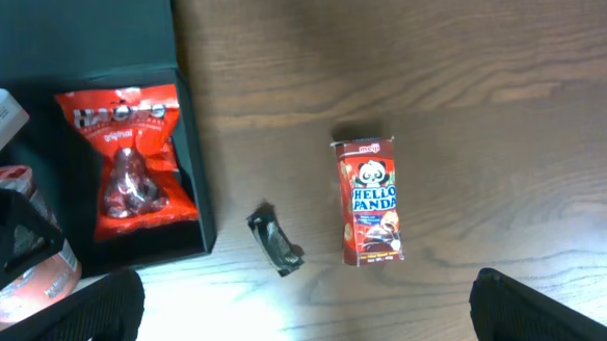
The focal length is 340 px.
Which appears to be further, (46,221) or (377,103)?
(377,103)

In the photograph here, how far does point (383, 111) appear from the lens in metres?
0.435

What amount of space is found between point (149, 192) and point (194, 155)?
5.8 cm

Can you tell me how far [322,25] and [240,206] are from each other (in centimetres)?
24.6

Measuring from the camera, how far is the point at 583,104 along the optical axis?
1.605 ft

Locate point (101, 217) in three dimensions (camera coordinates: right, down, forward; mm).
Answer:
(-207, 48, 343)

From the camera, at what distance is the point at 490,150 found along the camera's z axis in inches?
18.17

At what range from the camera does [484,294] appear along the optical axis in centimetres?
8.9

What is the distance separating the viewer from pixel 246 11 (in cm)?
40.6

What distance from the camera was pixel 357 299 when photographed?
1.401ft

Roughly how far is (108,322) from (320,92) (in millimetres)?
372

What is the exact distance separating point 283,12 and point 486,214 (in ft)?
1.243

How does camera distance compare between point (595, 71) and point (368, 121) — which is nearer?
point (368, 121)

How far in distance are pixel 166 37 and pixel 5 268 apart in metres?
0.225

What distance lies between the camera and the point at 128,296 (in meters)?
0.089

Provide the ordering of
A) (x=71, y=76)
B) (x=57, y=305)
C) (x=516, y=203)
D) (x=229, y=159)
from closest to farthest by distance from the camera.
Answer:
(x=57, y=305) → (x=71, y=76) → (x=229, y=159) → (x=516, y=203)

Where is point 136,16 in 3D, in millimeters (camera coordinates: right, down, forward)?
(-162, -150, 327)

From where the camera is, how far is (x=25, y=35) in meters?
0.310

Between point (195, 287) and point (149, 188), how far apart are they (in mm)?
134

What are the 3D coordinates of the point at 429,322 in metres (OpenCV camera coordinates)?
(0.168, 0.203, 0.444)

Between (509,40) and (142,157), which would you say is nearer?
(142,157)

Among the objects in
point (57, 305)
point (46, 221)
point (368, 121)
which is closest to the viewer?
point (57, 305)

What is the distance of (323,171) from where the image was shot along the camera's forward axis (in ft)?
1.380
